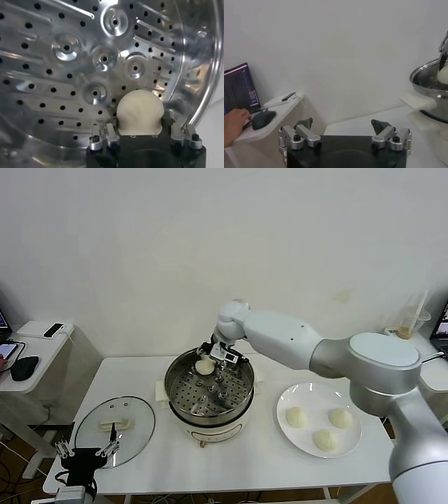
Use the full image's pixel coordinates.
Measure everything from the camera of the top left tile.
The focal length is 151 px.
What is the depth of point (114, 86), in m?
0.23
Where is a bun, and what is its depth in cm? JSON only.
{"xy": [138, 112], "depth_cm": 22.2}
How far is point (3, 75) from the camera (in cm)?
16.7
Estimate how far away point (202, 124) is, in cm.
50.8
